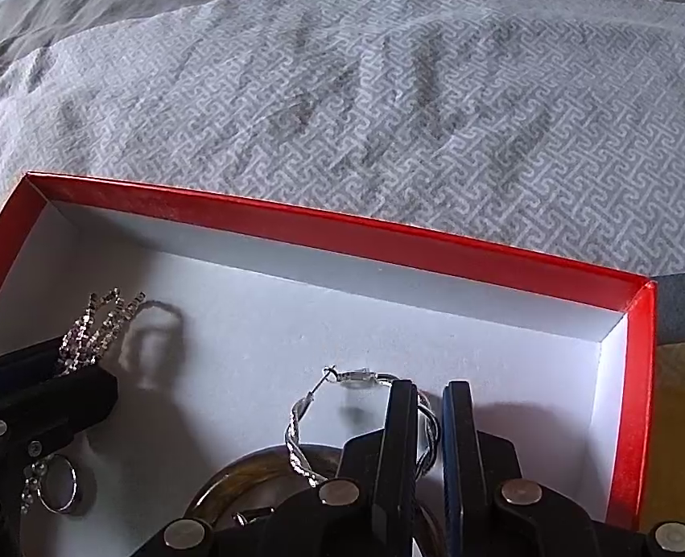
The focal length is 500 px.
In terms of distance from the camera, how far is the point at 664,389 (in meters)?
0.116

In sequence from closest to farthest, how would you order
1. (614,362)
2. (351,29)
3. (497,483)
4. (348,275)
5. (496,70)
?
(497,483) < (614,362) < (348,275) < (496,70) < (351,29)

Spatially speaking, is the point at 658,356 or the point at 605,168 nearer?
the point at 658,356

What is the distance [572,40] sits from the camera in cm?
18.8

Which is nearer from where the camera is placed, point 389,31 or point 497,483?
point 497,483

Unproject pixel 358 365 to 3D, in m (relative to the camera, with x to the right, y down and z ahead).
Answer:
(0.004, 0.024, 0.138)

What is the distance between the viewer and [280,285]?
0.503ft

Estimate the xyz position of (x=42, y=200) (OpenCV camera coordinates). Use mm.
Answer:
(-116, -28, 162)

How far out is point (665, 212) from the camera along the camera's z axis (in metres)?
0.140

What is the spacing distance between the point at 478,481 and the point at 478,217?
0.309 ft

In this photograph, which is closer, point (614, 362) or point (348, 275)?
point (614, 362)

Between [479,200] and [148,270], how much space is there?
0.115m

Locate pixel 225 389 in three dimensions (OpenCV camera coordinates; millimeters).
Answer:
(-35, 32, 142)

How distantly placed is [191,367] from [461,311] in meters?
0.083

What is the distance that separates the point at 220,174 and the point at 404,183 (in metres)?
0.069

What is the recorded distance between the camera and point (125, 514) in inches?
5.04

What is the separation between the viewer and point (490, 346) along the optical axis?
0.134 m

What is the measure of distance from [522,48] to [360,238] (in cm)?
13.3

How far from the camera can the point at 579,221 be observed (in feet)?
0.476

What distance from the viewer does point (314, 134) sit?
0.181m

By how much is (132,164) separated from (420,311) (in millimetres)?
133

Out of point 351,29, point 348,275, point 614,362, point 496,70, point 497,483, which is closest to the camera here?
point 497,483

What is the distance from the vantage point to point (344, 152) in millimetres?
174
